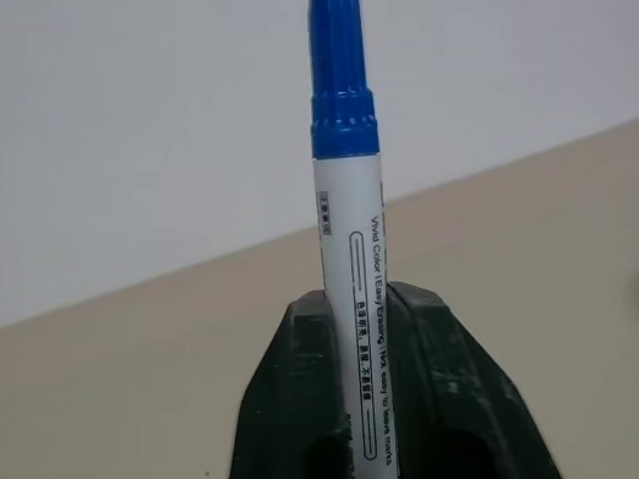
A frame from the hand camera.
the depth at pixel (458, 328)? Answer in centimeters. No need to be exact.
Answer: 7 cm.
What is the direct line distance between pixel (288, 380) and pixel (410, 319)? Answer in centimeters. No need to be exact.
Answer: 2 cm.
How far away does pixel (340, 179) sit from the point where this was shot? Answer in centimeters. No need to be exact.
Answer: 9 cm.
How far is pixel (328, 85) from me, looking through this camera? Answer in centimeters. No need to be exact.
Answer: 8 cm.
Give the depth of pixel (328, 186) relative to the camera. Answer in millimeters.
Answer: 87 mm.
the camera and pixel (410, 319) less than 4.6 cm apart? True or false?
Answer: False.
